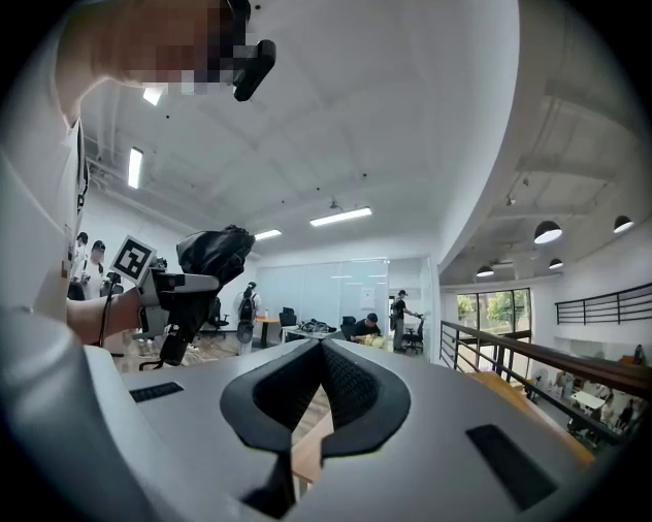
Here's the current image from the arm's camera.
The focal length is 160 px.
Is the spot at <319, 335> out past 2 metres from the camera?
Yep.

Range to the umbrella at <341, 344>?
Not in the image.

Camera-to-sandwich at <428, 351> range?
Not found.

